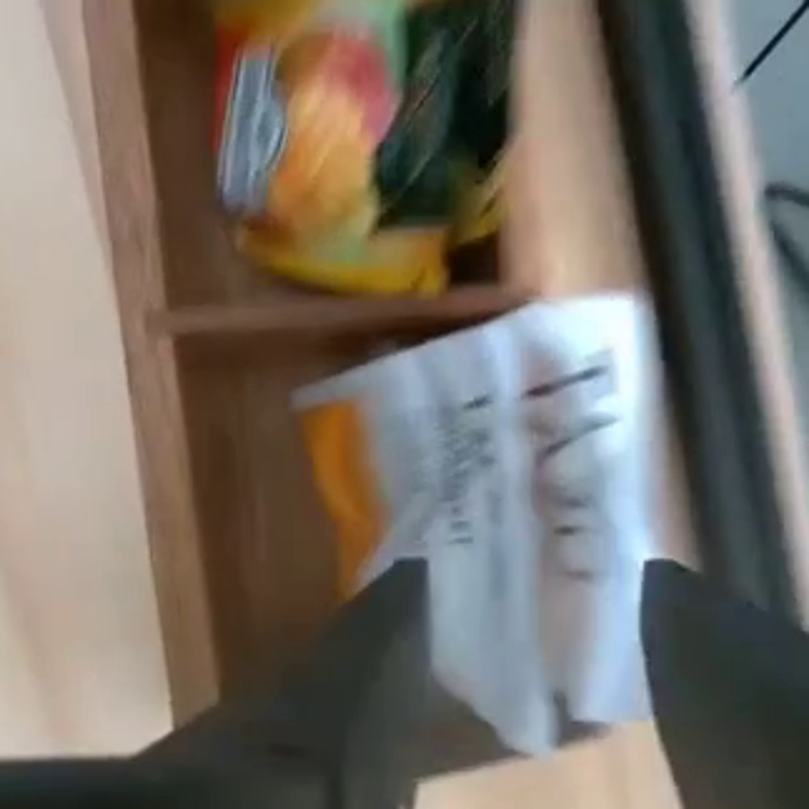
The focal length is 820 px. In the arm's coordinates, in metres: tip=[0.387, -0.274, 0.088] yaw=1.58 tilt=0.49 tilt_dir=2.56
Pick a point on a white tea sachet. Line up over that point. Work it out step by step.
White tea sachet: at (512, 477)
Going straight down, the gripper lands at: (495, 577)
Offset right in the image ~ 0.002 m
Offset up in the image ~ 0.016 m
Image right, in the arm's axes = (cos(yaw), sin(yaw)) = (cos(1.58), sin(1.58)) = (-0.009, 1.000)
Image up, in the arm's axes = (-sin(yaw), cos(yaw)) = (-1.000, -0.009)
Move = offset right * image right + offset up * image up = 0.002 * (-0.009, 1.000) + 0.016 * (-1.000, -0.009) = (-0.016, 0.002) m
Goal = tip + move = (0.387, -0.274) + (-0.016, 0.002) = (0.371, -0.272) m
Distance to move = sqrt((-0.016)**2 + 0.002**2) = 0.016 m
Lined up before moving (within 0.02 m)? 0.016 < 0.02, so yes
